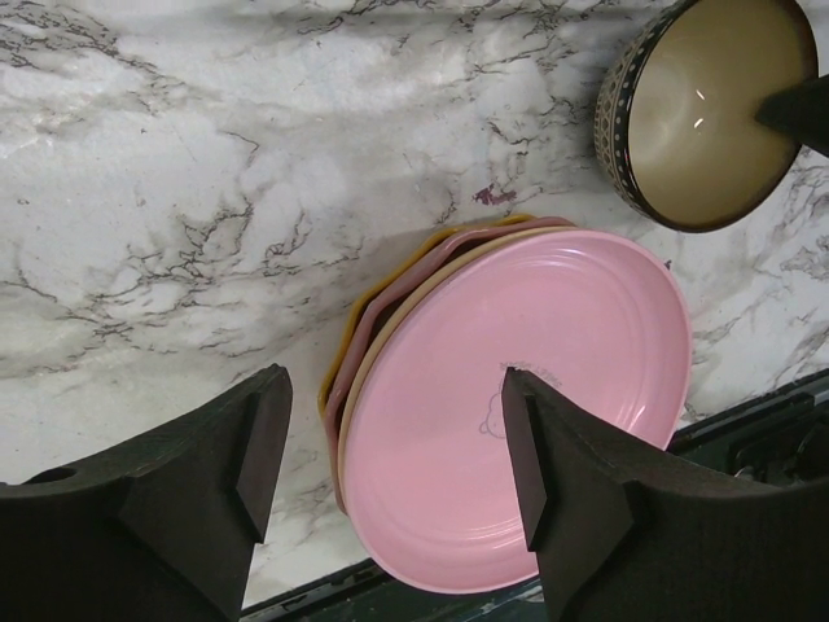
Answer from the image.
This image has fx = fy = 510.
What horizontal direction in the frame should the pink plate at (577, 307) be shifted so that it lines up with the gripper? left
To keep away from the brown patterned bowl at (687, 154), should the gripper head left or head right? left
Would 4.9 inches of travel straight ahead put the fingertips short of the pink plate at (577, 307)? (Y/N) N
